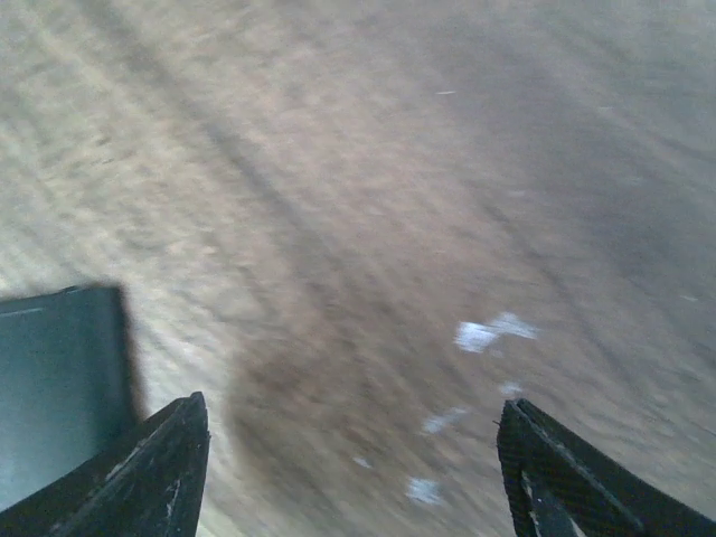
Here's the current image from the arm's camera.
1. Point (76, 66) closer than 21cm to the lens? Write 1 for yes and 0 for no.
1
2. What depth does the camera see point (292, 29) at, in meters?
0.125
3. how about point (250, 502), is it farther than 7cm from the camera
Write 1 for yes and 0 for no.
1
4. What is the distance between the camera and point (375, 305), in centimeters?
11.9
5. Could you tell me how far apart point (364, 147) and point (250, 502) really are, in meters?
0.099
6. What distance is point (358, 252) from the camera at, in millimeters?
120
